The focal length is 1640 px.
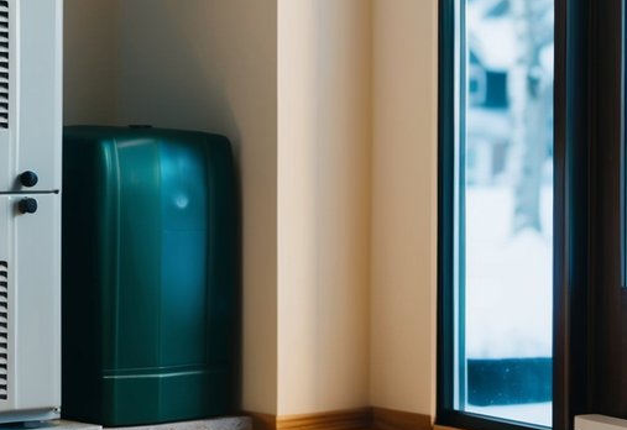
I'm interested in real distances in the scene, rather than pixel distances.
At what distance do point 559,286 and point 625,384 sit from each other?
0.74ft

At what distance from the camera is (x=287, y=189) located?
3.56 metres

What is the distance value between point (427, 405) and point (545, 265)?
1.46ft

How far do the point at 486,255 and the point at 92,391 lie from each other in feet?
2.87

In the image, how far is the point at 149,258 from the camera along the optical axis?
11.4ft

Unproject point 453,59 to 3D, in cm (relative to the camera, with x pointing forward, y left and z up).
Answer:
(352, -30, 33)

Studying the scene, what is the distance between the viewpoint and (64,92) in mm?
4000

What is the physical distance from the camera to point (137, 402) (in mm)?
3485

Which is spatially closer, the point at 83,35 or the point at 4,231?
the point at 4,231

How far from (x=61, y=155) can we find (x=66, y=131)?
0.67 feet

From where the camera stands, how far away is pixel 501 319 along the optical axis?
11.3 feet

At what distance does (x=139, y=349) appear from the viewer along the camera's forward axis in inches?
137

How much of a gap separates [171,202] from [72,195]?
8.3 inches

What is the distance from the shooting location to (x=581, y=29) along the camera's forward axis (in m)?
3.23

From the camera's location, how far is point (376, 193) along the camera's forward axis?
368 centimetres

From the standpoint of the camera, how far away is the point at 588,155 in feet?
10.6

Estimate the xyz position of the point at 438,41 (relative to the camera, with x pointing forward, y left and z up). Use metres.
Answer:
(3.50, -0.27, 0.37)

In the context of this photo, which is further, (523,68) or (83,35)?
(83,35)

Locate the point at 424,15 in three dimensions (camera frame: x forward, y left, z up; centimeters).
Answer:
(354, -24, 43)

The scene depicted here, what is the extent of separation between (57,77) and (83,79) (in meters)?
0.69
